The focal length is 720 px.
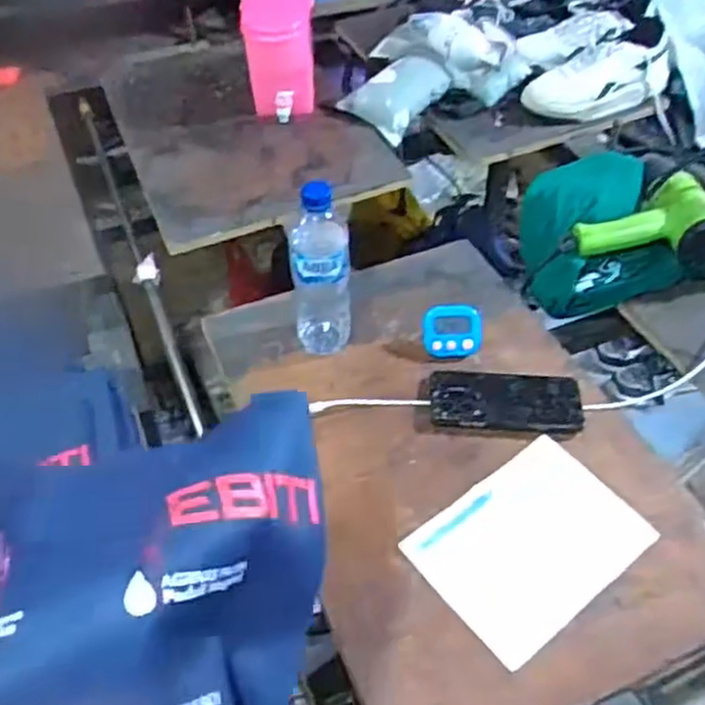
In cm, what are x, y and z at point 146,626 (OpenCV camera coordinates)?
(-10.0, 13.3, 35.1)

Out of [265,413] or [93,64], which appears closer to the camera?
[265,413]

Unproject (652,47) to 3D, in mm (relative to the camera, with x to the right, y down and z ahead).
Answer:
(531, -539, 1278)

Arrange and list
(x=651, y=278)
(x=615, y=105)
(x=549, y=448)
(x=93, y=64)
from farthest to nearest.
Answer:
(x=93, y=64)
(x=615, y=105)
(x=651, y=278)
(x=549, y=448)

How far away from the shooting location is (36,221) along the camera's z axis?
3.816 feet

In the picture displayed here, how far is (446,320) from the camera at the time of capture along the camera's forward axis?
895mm

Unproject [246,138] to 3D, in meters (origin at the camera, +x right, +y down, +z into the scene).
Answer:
(-0.186, -0.375, 1.268)

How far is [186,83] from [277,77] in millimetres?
270

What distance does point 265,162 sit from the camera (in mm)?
1185

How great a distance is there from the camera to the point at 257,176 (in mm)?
1164

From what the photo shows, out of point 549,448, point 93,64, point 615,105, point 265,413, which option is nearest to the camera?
point 265,413

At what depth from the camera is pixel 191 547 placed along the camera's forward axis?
38.8cm

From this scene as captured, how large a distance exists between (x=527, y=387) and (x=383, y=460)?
7.52 inches

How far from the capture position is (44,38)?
2.495m

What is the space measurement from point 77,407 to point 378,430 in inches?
12.58

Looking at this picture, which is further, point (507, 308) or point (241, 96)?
point (241, 96)

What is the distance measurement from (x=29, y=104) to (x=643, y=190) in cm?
112.5

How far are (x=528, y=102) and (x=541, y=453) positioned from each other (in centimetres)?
74.8

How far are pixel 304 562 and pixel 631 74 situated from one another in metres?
1.146

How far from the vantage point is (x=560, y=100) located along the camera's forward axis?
124.4 centimetres

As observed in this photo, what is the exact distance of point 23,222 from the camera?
1.158 m

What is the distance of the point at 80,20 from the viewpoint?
8.152 feet

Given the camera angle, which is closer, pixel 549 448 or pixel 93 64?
pixel 549 448
